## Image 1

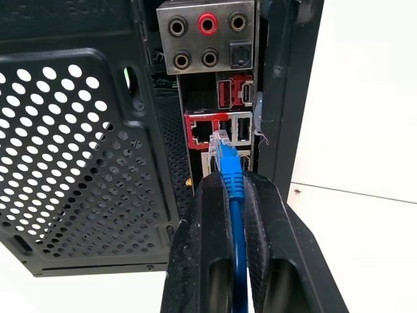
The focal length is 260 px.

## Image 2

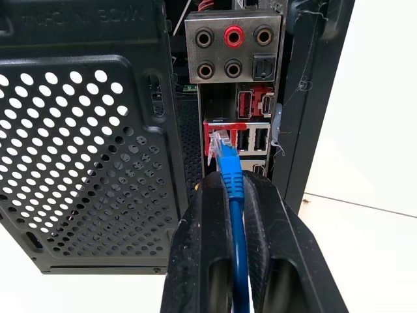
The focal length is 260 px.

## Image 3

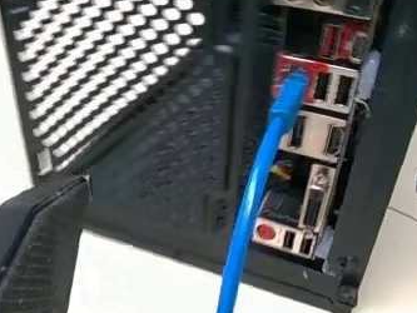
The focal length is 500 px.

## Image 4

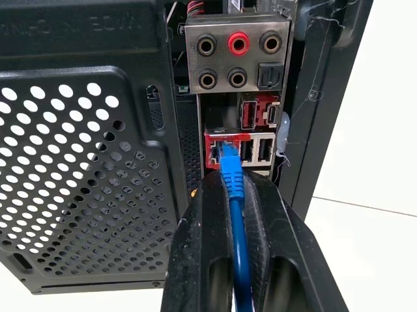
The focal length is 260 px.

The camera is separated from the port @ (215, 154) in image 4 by 12.1 cm.
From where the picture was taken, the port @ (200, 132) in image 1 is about 12.7 cm away.
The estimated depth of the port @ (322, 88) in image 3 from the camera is 19.1 cm.
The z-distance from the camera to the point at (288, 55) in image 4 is 9.6 cm.
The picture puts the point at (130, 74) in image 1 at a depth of 10.8 cm.
